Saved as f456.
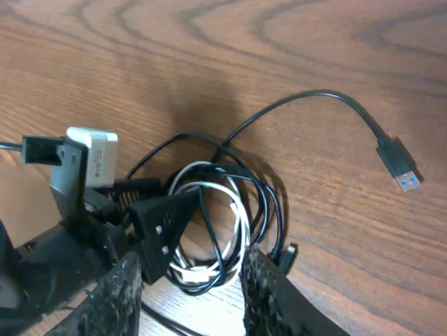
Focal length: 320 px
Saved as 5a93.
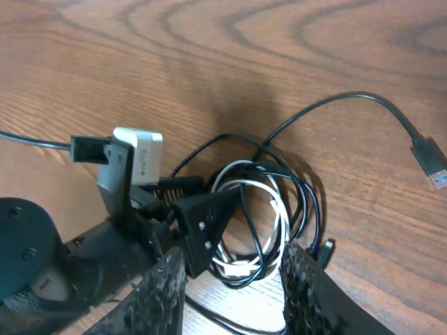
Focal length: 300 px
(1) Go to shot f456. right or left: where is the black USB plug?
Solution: Right.
